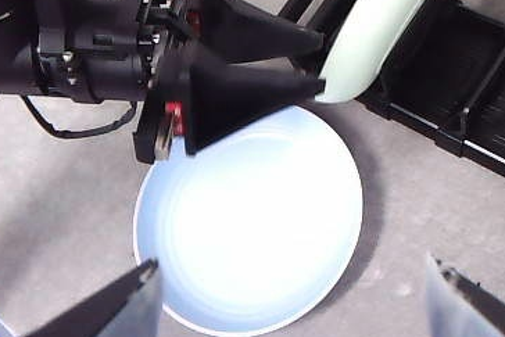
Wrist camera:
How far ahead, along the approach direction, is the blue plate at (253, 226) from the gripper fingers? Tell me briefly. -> 35cm.
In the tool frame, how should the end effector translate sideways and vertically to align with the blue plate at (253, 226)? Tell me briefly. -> It's 4cm to the left and 18cm down.
